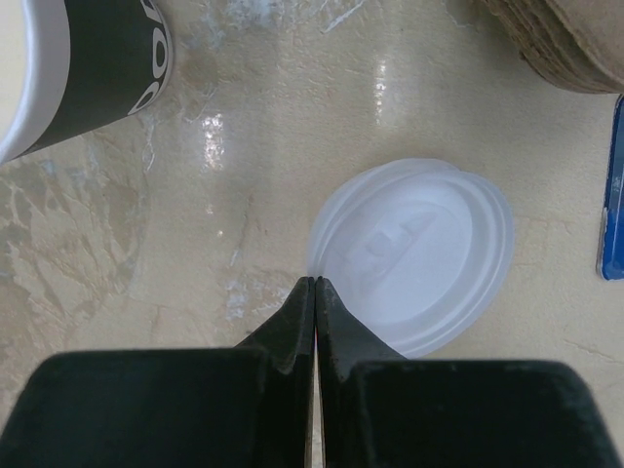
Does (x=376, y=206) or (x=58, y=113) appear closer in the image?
(x=58, y=113)

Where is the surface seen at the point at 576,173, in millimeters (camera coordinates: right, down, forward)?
(132, -34, 194)

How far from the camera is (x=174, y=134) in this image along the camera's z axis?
19.8 centimetres

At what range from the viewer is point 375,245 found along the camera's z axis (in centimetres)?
18.1

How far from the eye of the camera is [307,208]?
20.9 centimetres

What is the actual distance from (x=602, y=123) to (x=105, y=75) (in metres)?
0.22

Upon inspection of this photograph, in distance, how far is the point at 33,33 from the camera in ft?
0.27

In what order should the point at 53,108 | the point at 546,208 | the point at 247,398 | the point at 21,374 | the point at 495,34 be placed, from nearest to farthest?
the point at 247,398 → the point at 53,108 → the point at 495,34 → the point at 546,208 → the point at 21,374

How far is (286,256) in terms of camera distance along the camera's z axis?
8.72 inches

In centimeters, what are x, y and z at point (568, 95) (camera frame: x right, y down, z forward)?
(11.9, -6.9, 18.1)

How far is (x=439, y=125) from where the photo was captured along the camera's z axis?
18.9cm

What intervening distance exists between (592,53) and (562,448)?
115mm

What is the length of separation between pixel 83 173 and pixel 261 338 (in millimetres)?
179

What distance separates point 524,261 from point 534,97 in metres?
0.09

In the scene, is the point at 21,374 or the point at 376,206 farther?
the point at 21,374

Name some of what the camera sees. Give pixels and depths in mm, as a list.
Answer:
- dark paper cup (88,58): 109 mm

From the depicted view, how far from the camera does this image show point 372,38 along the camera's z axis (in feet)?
0.58

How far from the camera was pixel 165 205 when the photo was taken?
8.40 inches
